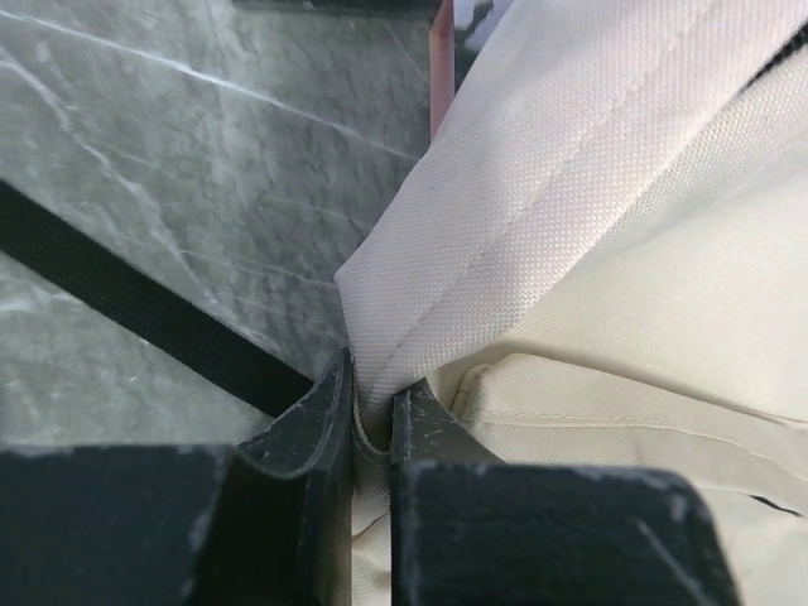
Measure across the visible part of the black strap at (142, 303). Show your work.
Actual size ≈ 2.6 cm
Edge pixels: (126, 329), (156, 282)
Size in the image = √((156 - 126)² + (329 - 282)²) = 56 px
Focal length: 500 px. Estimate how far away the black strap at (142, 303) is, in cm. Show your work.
Distance from the camera = focal length · actual size / size in the image = 500 · 2.6 / 56 = 23.2 cm
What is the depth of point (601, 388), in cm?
17.1
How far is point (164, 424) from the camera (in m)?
0.235
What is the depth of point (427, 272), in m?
0.109
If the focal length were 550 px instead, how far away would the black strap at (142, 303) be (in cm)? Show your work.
Distance from the camera = focal length · actual size / size in the image = 550 · 2.6 / 56 = 25.5 cm
